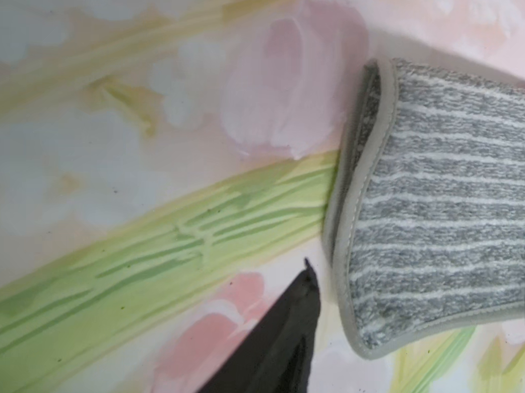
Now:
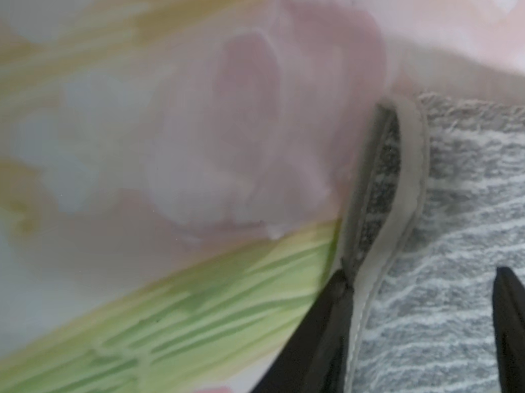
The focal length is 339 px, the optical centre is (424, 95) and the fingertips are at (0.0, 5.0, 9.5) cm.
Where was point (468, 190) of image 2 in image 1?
[423, 113]
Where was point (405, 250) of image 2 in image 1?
[384, 153]
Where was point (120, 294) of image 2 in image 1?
[198, 187]
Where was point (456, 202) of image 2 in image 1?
[416, 120]
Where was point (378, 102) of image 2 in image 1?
[365, 65]
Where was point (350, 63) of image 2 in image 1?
[346, 41]
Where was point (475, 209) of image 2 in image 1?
[430, 132]
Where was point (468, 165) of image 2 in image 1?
[422, 95]
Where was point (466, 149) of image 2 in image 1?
[421, 85]
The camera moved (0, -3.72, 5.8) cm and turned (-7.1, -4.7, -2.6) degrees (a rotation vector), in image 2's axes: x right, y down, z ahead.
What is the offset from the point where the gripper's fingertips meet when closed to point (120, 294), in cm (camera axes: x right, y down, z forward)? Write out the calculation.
In image 1: (198, 187)
Lens distortion: small
Without the rotation = (198, 187) rotated by (7.1, 4.7, 2.6) degrees = (238, 131)
Disparity in y = 131 - 294 = -163 px
Pixels from centre = 131 - 95 = 36 px
Depth = (focal length * move down - pixels from centre * move ahead) / disparity = (339 * (-3.72) - 36 * 5.8) / (-163) = (-1261.08 - 208.8) / (-163) = -1469.88 / (-163) = 9.0 cm
Right of the camera ≈ -8.1 cm
Down from the camera ≈ 5.0 cm
From the fingertips = (right, down, depth) - fingertips = (-8.1, 5.0, 9.0) - (0.0, 5.0, 9.5) = (-8.1, 0.0, -0.5) cm
Is that point where the fingertips would close? no
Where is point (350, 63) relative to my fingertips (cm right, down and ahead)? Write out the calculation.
In image 1: (346, 41)
Lens distortion: small
Without the rotation = (346, 41) rotated by (7.1, 4.7, 2.6) degrees = (377, -5)
Disparity in y = -5 - 63 = -68 px
Pixels from centre = -5 - 95 = -100 px
Depth = (focal length * move down - pixels from centre * move ahead) / disparity = (339 * (-3.72) - (-100) * 5.8) / (-68) = (-1261.08 - (-580)) / (-68) = -681.08 / (-68) = 10.0 cm
Right of the camera = (x - centre x) * depth / focal length = (350 - 424) * 10.0 / 339 = -2.2 cm
Down from the camera = (y - centre y) * depth / focal length = (63 - 95) * 10.0 / 339 = -0.9 cm
From the fingertips = (right, down, depth) - fingertips = (-2.2, -0.9, 10.0) - (0.0, 5.0, 9.5) = (-2.2, -5.9, 0.5) cm
Is that point where the fingertips would close? no
